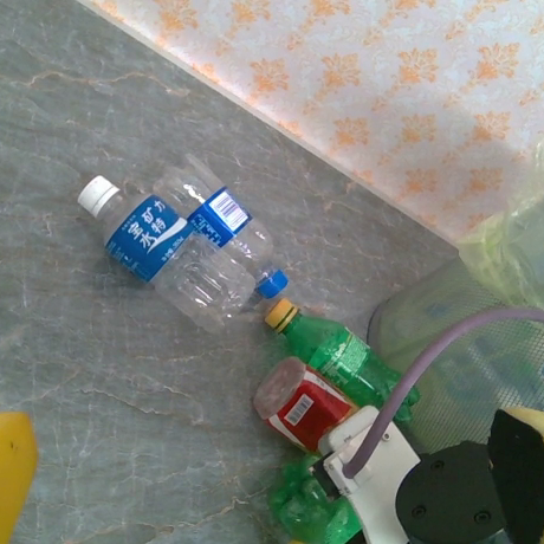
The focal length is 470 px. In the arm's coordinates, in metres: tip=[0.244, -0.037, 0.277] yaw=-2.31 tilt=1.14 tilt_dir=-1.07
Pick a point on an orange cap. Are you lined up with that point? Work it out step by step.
Orange cap: pixel (280, 313)
Going straight down, the gripper lands at: (14, 521)
Offset right in the image ≈ 0.182 m
Offset up in the image ≈ 0.178 m
Image right, in the arm's axes = (cos(yaw), sin(yaw)) = (cos(-2.31), sin(-2.31)) = (-0.674, -0.739)
Image up, in the arm's axes = (-sin(yaw), cos(yaw)) = (0.739, -0.674)
Move = offset right × image right + offset up × image up = 0.182 × (-0.674, -0.739) + 0.178 × (0.739, -0.674) = (0.009, -0.254) m
Goal = tip + move = (0.244, -0.037) + (0.009, -0.254) = (0.253, -0.291) m
Length of the move = √(0.009² + (-0.254)²) = 0.254 m
Lined up (within 0.02 m)? 0.254 ≥ 0.02, so no
